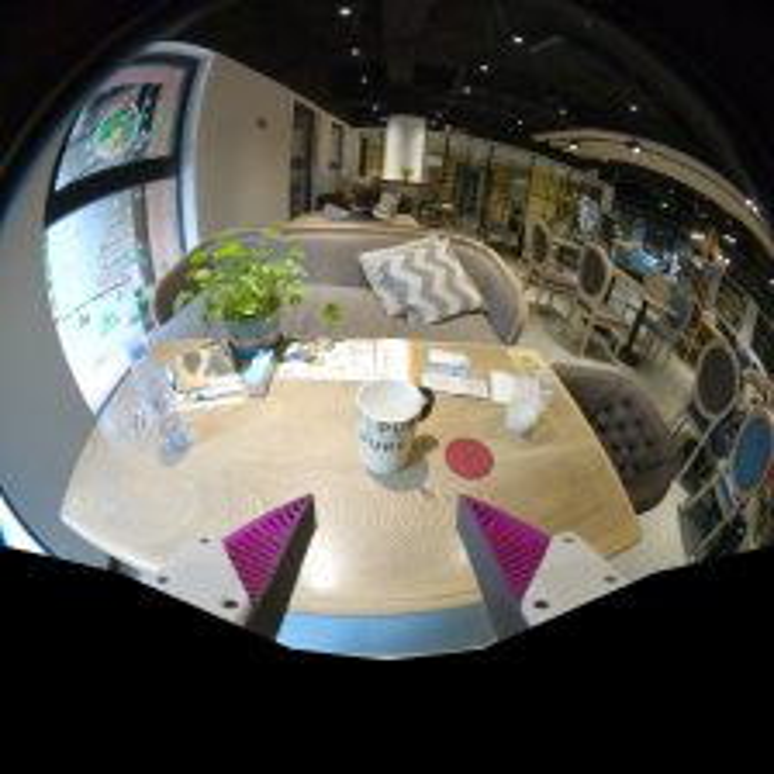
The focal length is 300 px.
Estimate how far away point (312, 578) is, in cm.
32.2
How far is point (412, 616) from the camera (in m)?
0.29
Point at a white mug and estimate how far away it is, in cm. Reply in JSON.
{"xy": [395, 423], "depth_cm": 38.1}
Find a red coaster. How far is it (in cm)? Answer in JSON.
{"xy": [468, 454], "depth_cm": 51.1}
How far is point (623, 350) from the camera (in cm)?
237.4
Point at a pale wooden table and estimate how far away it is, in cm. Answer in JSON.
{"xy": [209, 520], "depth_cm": 35.8}
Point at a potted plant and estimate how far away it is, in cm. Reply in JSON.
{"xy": [250, 291], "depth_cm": 54.2}
